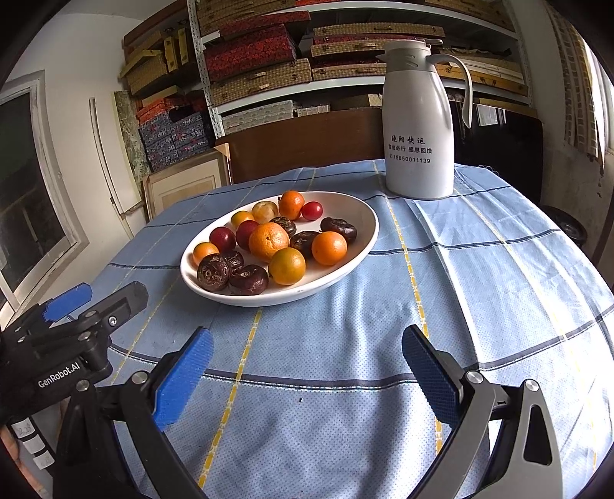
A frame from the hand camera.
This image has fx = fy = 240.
Input: How broad is the orange seen at <329, 247>? Use centimetres. Digits only.
Output: 3.7
Input: What's nearer the camera in this picture, the blue checked cloth or the orange seen at <329, 247>?
Output: blue checked cloth
Input: distance camera the white thermos jug
Use centimetres. Digits only.
Output: 31.4
